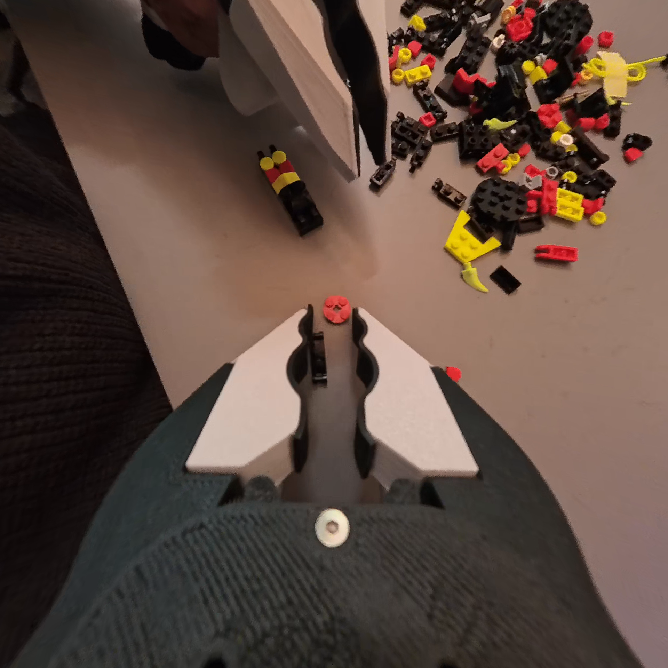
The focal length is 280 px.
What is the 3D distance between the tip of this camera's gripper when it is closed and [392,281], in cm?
4.1

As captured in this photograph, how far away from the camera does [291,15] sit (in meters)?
0.089

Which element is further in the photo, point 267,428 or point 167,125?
point 167,125

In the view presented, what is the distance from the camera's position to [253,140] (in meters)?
0.174

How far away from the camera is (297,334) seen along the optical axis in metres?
0.108

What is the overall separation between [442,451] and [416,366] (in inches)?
1.23

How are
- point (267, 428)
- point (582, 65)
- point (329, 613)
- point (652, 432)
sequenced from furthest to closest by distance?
point (582, 65), point (652, 432), point (267, 428), point (329, 613)

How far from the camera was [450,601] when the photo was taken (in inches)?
1.64

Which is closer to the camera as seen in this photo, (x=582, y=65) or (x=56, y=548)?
(x=56, y=548)

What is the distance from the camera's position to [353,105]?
10.5 centimetres

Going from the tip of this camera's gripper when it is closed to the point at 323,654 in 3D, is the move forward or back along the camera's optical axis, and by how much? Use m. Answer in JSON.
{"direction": "back", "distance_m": 0.115}

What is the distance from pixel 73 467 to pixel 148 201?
0.143 meters

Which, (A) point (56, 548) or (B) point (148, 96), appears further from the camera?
(B) point (148, 96)

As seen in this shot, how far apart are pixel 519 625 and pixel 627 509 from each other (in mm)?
184

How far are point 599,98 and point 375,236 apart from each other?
0.541 feet

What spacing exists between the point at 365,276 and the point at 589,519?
18.0 centimetres

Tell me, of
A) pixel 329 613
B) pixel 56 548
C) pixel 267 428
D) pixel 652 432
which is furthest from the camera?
pixel 652 432

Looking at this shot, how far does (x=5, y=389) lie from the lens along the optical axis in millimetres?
98

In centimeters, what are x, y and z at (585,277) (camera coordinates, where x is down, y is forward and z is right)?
(-3.4, 17.0, 15.2)

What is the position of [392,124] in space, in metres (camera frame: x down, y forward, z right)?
(-0.130, 0.174, 0.036)

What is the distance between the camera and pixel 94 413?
119 millimetres

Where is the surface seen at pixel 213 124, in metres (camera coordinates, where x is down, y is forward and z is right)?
(-0.130, 0.174, -0.075)

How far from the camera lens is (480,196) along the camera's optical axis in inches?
6.52

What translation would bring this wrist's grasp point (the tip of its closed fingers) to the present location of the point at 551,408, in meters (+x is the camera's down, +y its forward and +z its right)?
(0.057, 0.007, 0.124)

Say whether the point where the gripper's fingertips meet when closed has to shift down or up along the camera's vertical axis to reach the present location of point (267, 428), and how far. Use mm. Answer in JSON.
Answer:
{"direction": "down", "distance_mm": 39}

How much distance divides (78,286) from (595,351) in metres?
0.270

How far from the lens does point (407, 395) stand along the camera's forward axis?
82 millimetres
